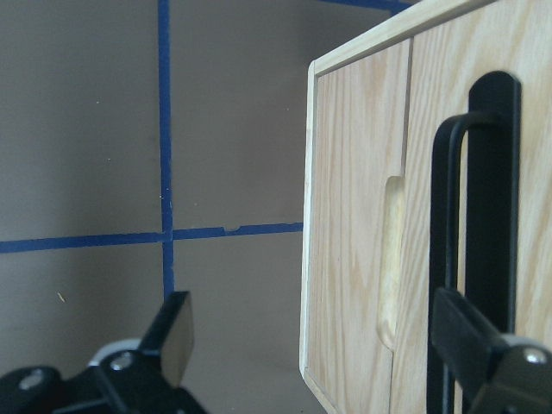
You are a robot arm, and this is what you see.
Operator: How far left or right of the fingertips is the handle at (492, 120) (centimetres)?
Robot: right 8.5 centimetres
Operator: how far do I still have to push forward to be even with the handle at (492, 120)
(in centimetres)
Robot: approx. 4.7 centimetres
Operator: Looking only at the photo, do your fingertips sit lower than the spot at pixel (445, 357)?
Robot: no
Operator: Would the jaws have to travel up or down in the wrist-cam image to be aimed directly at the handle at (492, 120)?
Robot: up
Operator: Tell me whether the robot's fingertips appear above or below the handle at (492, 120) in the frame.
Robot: below
